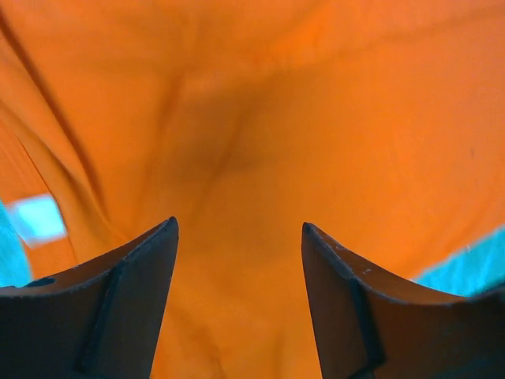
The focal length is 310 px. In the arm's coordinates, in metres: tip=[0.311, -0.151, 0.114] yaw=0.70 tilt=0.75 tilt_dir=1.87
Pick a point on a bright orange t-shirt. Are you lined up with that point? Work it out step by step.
Bright orange t-shirt: at (248, 120)
Spot straight below the gripper: (201, 189)
Gap right in the image ≈ 0.037 m
Gap up in the image ≈ 0.054 m
Image right, in the arm's axes = (cos(yaw), sin(yaw)) = (cos(0.70), sin(0.70)) = (0.765, 0.644)
Image up, in the arm's axes = (-sin(yaw), cos(yaw)) = (-0.644, 0.765)
Move = gap right × image right + gap up × image up = 0.037 × (0.765, 0.644) + 0.054 × (-0.644, 0.765) = (-0.006, 0.065) m
Target = tip + move = (0.311, -0.151) + (-0.006, 0.065) = (0.305, -0.086) m
Distance to move = √((-0.006)² + 0.065²) = 0.065 m
Lined up (within 0.02 m)? 0.065 ≥ 0.02, so no
